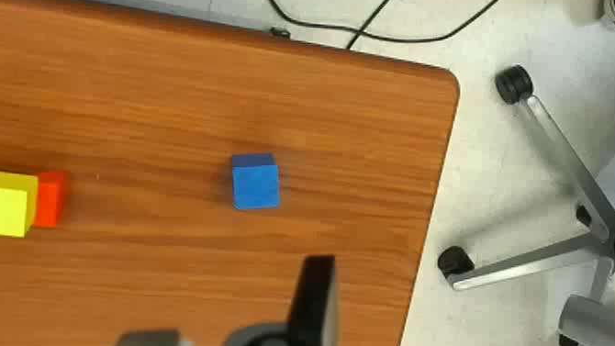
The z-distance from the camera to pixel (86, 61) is 44.4 cm.
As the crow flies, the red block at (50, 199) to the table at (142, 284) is 9.2 cm.
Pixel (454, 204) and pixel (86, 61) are 93.9 cm apart.
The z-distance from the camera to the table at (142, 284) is 49.9 cm.
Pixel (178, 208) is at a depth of 48.1 cm.
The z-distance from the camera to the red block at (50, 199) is 44.6 cm.
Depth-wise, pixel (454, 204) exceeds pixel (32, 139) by 82.0 cm.
